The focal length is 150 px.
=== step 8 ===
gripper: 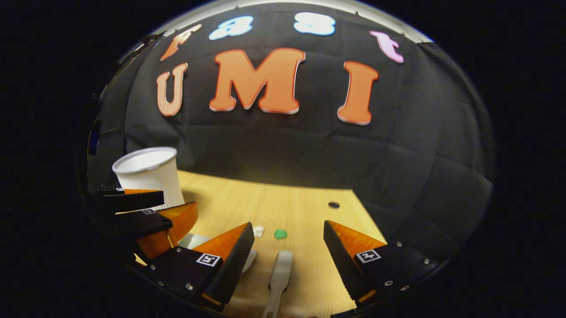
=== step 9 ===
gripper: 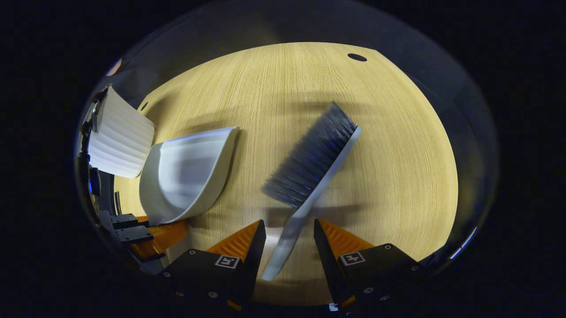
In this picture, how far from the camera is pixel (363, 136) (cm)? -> 16.7 cm.
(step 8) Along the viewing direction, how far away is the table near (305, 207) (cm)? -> 53.0 cm.
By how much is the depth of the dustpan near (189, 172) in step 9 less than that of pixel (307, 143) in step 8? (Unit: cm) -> 41.1 cm.
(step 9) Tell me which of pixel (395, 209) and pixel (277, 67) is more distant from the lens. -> Pixel (277, 67).
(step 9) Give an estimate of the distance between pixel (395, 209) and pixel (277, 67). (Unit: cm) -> 34.7 cm.
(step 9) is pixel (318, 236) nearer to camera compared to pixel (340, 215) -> Yes.
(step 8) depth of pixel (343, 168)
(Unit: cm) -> 63.1 cm.
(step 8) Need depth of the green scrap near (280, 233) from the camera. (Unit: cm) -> 37.2 cm.
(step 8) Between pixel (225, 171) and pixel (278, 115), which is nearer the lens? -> Pixel (278, 115).
